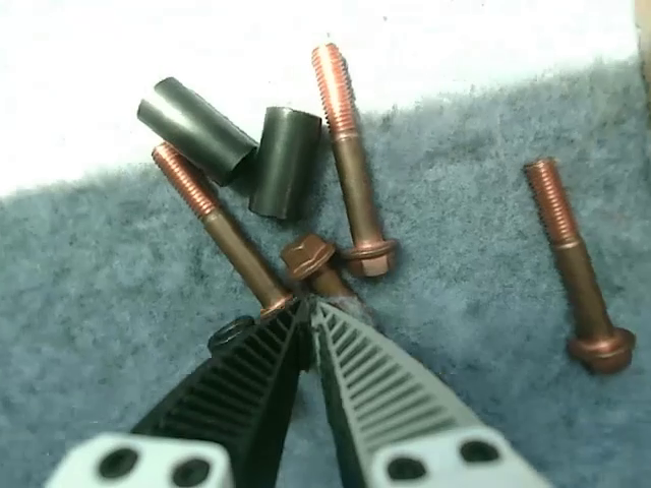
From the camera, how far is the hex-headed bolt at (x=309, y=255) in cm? 14.6
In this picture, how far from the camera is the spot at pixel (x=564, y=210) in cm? 15.1
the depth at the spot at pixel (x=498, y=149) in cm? 15.5
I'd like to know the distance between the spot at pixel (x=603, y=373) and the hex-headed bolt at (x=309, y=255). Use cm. 11.0
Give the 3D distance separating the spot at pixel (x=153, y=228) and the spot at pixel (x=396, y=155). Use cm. 8.6
